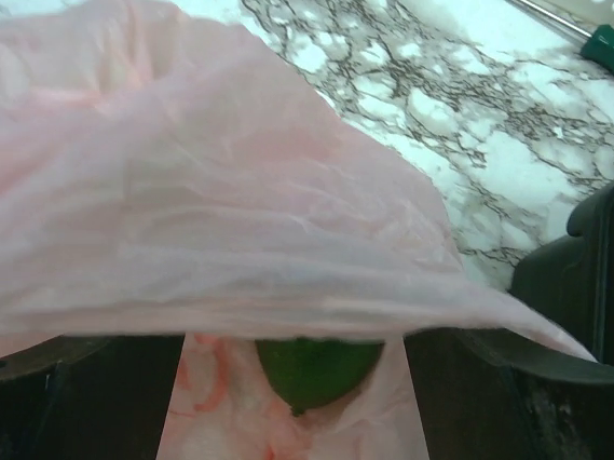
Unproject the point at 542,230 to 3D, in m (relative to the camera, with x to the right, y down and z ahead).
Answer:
(0.146, 0.000, 0.260)

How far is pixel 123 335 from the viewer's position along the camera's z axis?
9.7 cm

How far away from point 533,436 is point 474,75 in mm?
272

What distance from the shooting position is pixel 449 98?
28.1cm

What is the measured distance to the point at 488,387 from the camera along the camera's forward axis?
0.250 ft

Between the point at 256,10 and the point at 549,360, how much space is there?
0.296 metres

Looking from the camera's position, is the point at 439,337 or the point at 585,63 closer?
the point at 439,337

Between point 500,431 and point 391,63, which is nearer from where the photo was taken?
point 500,431

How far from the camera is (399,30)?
29.3 centimetres

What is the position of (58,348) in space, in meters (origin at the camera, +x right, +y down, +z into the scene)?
(-0.051, 0.024, 0.086)

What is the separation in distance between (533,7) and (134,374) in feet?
1.102

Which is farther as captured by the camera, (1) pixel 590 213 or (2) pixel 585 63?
(2) pixel 585 63

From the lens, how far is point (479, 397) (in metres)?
0.080

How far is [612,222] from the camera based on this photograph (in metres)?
0.147

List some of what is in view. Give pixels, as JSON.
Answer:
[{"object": "pink film", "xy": [209, 218]}, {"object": "dark green fruit", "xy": [317, 370]}]

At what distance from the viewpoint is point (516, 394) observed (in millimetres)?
66

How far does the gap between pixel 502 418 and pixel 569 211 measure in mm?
237

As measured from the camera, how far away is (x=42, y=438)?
0.222 ft
